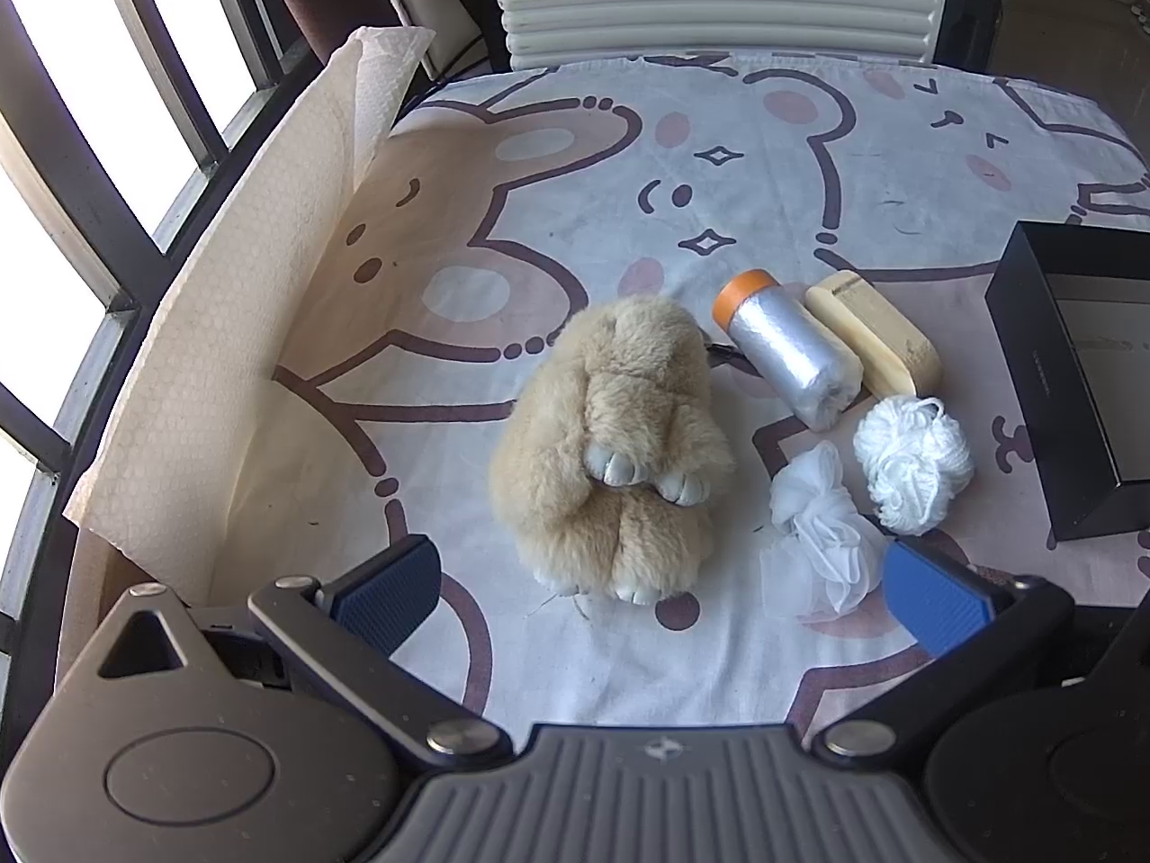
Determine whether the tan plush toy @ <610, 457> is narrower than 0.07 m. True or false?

false

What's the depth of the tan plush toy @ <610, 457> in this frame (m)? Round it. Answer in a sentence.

The camera is separated from the tan plush toy @ <610, 457> by 0.29 m.

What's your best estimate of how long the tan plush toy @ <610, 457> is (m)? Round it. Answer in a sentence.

In the real world, the longest dimension of the tan plush toy @ <610, 457> is about 0.15 m.

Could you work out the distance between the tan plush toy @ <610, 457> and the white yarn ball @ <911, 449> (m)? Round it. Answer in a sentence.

Measured point to point, the tan plush toy @ <610, 457> and the white yarn ball @ <911, 449> are 0.15 m apart.

